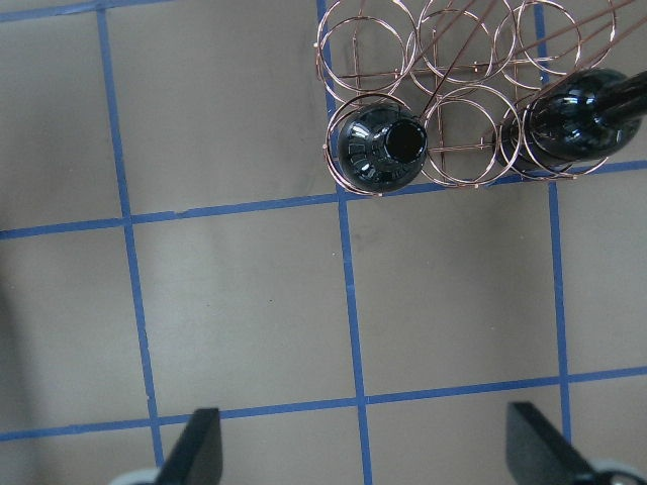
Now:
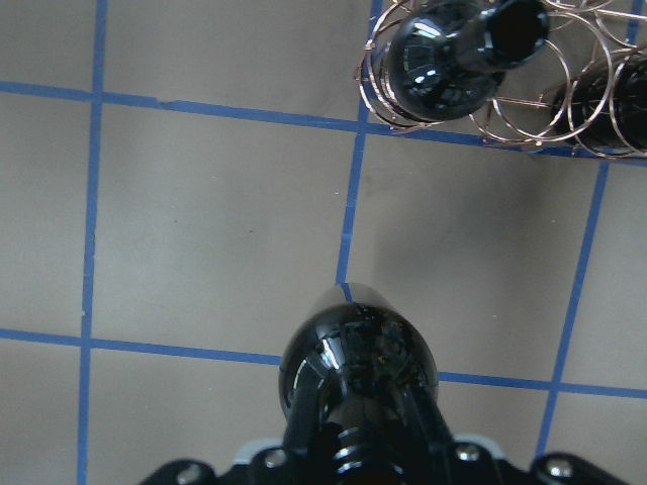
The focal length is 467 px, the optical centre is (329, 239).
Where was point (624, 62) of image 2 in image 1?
[526, 109]
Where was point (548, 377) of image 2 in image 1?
[555, 372]
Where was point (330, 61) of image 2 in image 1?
[304, 151]
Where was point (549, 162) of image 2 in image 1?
[504, 189]
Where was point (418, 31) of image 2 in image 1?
[355, 133]
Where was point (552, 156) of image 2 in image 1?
[505, 184]
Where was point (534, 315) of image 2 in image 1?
[527, 320]
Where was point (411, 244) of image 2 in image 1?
[405, 282]
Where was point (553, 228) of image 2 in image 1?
[523, 243]
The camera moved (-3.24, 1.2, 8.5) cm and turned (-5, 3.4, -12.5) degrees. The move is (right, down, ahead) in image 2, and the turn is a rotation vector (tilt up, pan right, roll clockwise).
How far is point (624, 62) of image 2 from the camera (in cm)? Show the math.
Same point in image 1: (526, 109)
Lens distortion: small
Corrected for the turn = (526, 109) rotated by (5, -3.4, 12.5) degrees = (526, 111)
Shift in x = 526 - 624 = -98 px
Pixels from centre = 526 - 329 = 197 px
Depth = (focal length * move right - pixels from centre * move ahead) / shift = (467 * (-3.24) - 197 * 8.5) / (-98) = (-1513.08 - 1674.5) / (-98) = -3187.58 / (-98) = 32.5 cm
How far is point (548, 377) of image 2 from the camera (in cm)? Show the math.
Same point in image 1: (555, 372)
Lens distortion: small
Corrected for the turn = (555, 372) rotated by (5, -3.4, 12.5) degrees = (489, 367)
Shift in x = 489 - 548 = -59 px
Pixels from centre = 489 - 329 = 160 px
Depth = (focal length * move right - pixels from centre * move ahead) / shift = (467 * (-3.24) - 160 * 8.5) / (-59) = (-1513.08 - 1360) / (-59) = -2873.08 / (-59) = 48.7 cm
